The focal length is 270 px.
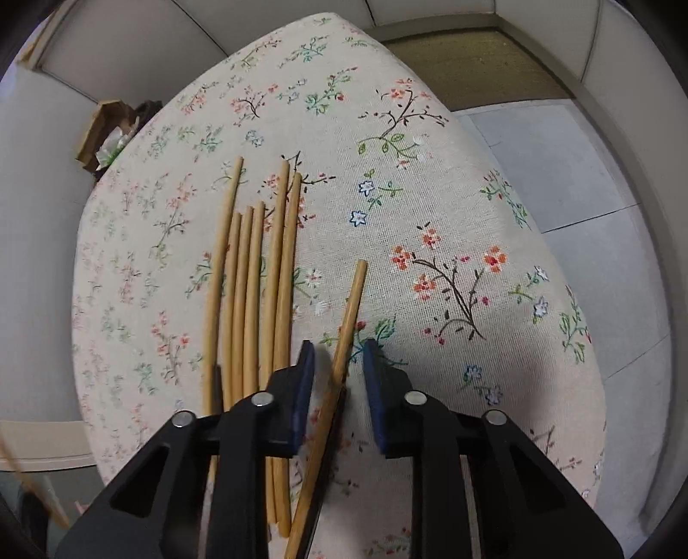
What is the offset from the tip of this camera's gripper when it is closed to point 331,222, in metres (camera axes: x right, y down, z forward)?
(-0.005, -0.070, 0.013)

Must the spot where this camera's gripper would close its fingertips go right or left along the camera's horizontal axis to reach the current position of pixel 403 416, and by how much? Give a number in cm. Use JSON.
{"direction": "right", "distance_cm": 1.8}

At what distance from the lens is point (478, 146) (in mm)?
131

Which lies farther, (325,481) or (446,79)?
(446,79)

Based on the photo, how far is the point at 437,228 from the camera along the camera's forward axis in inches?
4.77

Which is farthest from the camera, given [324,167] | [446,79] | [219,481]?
[446,79]

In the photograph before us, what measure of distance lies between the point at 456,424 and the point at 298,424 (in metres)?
0.05

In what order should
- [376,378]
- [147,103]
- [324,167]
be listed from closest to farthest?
[376,378] < [324,167] < [147,103]

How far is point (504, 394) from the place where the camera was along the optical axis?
9.7cm

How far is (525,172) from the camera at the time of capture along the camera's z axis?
387 millimetres

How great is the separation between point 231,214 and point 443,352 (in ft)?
0.52

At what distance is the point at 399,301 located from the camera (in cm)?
12.4

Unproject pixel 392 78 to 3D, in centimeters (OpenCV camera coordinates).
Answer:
(3.8, -14.5, 14.2)

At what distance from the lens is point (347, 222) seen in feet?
0.46

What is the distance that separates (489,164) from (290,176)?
0.12 m

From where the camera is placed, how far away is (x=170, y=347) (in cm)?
17.5

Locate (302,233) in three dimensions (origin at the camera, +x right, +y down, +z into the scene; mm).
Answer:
(-20, -29, 148)

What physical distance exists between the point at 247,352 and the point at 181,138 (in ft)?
0.79

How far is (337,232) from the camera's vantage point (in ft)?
0.46

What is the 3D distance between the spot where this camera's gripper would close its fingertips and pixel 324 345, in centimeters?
1.1

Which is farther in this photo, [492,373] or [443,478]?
[492,373]

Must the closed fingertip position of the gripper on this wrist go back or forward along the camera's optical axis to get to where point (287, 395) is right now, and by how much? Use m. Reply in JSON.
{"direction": "back", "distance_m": 0.049}

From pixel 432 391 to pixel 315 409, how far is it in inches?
2.38

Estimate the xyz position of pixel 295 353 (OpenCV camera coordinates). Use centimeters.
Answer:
(-2.3, 3.7, 13.8)

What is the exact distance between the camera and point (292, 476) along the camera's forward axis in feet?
0.41

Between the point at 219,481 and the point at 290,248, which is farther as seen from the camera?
the point at 290,248

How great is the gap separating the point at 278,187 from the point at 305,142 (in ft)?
0.12
